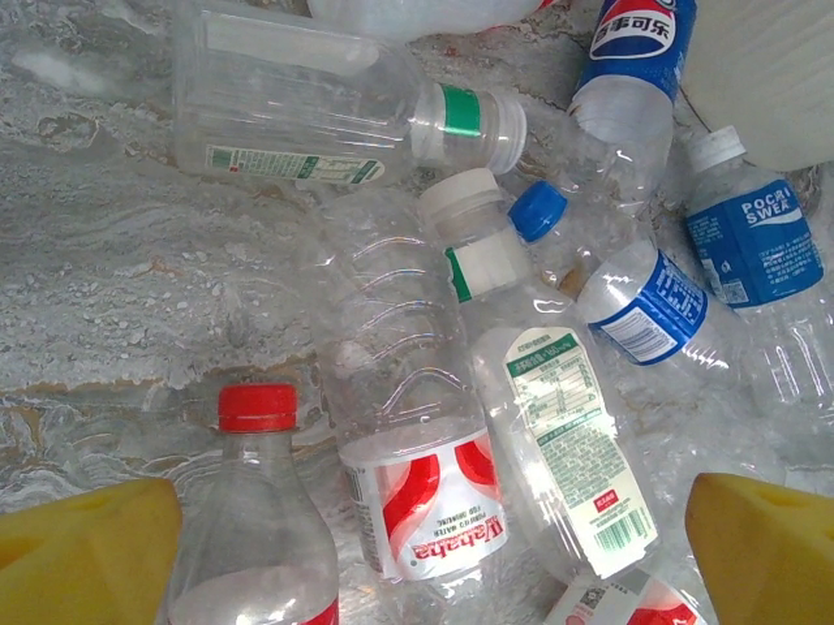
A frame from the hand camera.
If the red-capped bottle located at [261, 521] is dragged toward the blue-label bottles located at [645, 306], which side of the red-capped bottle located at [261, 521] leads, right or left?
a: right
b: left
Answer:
a
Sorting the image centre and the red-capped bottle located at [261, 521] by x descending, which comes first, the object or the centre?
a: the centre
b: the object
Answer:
a
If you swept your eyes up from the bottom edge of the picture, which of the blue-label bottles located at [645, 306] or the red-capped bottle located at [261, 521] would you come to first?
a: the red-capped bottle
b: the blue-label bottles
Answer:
a
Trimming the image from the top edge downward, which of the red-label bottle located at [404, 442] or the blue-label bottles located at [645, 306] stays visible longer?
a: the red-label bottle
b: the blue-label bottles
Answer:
a
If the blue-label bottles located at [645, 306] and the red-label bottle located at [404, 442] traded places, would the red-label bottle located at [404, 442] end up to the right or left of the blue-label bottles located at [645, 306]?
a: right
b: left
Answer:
a
